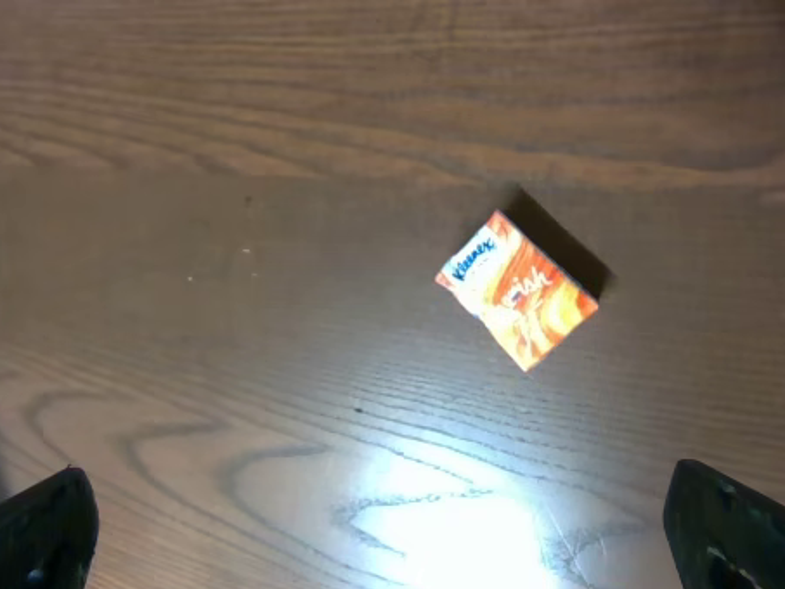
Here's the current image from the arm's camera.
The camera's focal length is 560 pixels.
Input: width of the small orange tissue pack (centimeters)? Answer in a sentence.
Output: To grasp the small orange tissue pack, the gripper must open about 4.7 centimetres.
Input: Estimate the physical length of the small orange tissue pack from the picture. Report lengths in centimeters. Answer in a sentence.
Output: At its longest, the small orange tissue pack measures roughly 7.0 centimetres.
